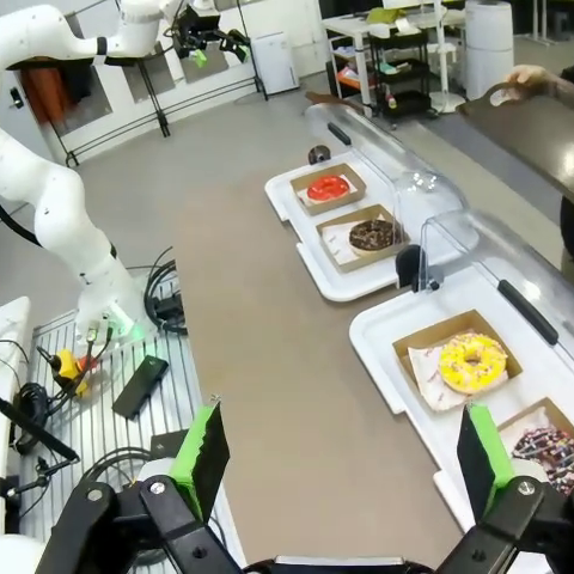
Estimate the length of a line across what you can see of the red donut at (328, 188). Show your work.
Physical size ≈ 9.0 cm
Opposite edges: (308, 192), (348, 184)
Apparent size = sqrt((348 - 308)^2 + (192 - 184)^2) = 41 px
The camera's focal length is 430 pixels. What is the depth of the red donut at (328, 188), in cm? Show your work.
Distance = focal length * physical size / apparent size = 430 * 9.0 / 41 = 94.4 cm
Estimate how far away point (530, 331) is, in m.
0.612
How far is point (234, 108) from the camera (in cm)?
404.2
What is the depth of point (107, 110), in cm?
378.1
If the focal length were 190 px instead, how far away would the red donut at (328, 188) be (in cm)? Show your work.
Distance = focal length * physical size / apparent size = 190 * 9.0 / 41 = 41.7 cm
